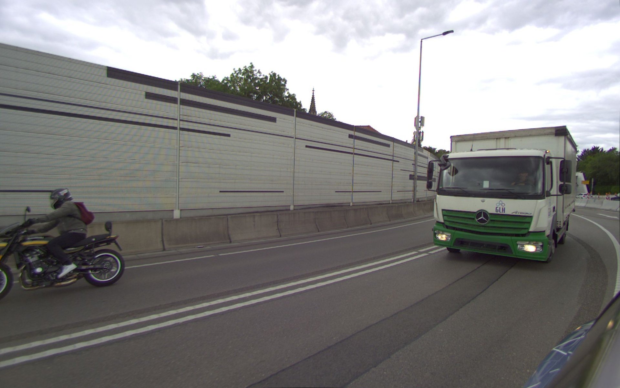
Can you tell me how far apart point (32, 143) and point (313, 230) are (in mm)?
8942

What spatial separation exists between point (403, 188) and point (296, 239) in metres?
13.8

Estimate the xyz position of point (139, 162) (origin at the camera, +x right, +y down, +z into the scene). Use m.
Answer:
(-5.04, -0.81, 9.74)

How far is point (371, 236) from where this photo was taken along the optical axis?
1134 cm

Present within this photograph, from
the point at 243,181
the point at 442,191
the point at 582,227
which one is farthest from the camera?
the point at 582,227

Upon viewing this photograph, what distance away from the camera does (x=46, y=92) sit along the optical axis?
27.1 feet

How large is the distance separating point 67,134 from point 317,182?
31.3 ft

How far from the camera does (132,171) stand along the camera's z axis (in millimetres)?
9616

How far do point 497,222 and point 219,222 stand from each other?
7.75m

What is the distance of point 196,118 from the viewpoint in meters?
10.8

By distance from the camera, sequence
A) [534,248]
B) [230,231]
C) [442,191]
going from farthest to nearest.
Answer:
[230,231], [442,191], [534,248]

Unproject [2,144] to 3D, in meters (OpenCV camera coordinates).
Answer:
(-7.36, -1.08, 7.78)

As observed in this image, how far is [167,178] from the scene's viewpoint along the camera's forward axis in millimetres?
10273

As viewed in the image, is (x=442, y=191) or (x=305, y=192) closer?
(x=442, y=191)

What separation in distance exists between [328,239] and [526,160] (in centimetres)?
596

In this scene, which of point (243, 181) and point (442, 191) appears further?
point (243, 181)

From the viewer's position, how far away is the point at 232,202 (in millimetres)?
11895

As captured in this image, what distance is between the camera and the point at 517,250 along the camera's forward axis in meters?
6.58

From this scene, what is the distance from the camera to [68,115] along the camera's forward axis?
8557mm

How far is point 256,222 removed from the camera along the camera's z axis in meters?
11.0

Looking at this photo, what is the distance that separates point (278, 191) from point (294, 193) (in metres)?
0.90

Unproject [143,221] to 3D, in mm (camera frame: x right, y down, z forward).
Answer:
(-4354, 805, 8583)

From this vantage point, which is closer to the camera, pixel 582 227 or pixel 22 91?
pixel 22 91
